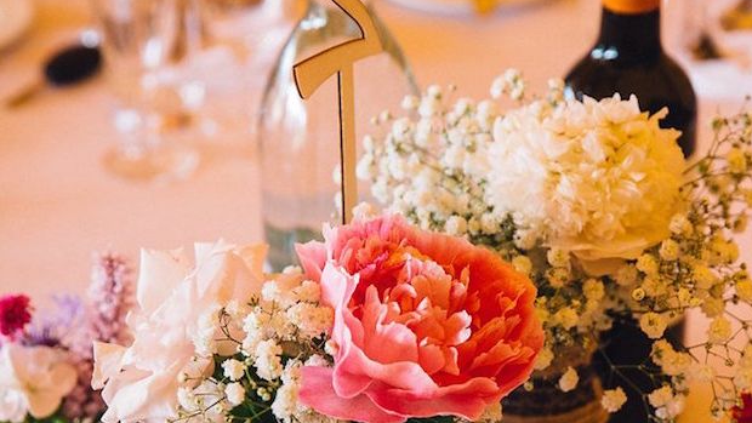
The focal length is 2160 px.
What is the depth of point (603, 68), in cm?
116.6
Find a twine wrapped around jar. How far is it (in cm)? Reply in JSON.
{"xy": [552, 421], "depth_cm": 107.8}
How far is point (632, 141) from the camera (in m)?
0.992
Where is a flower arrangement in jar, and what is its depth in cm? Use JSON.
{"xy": [592, 267], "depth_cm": 101.0}
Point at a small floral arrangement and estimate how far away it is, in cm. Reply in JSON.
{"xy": [325, 375], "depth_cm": 90.8}
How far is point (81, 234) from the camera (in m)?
1.460
